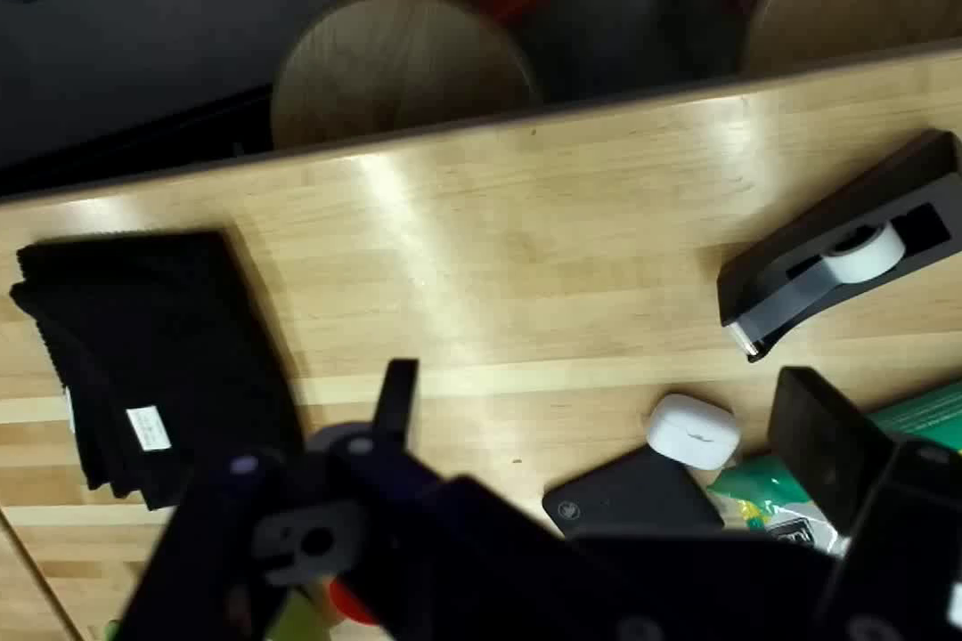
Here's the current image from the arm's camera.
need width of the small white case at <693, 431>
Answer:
0.066 m or so.
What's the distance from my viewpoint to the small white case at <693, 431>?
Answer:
Its depth is about 0.470 m.
